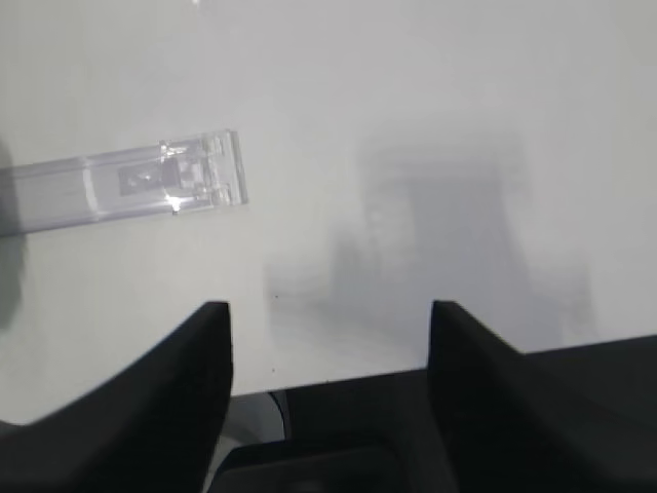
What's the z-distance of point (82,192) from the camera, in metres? 0.253 m.
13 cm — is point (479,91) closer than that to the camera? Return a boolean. False
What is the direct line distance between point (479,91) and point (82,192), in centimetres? 20.9 cm.
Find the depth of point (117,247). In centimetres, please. 25.4 cm.
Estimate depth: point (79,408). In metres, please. 0.074 m.
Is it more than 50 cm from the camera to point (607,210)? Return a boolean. False
